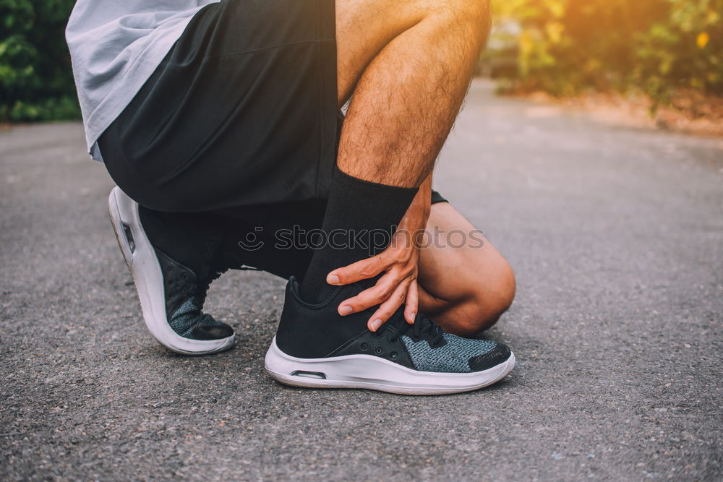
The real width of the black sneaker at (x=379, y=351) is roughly 11.8 centimetres.
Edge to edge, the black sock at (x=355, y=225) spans 7.9 centimetres.
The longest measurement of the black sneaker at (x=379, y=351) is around 27.9 centimetres.
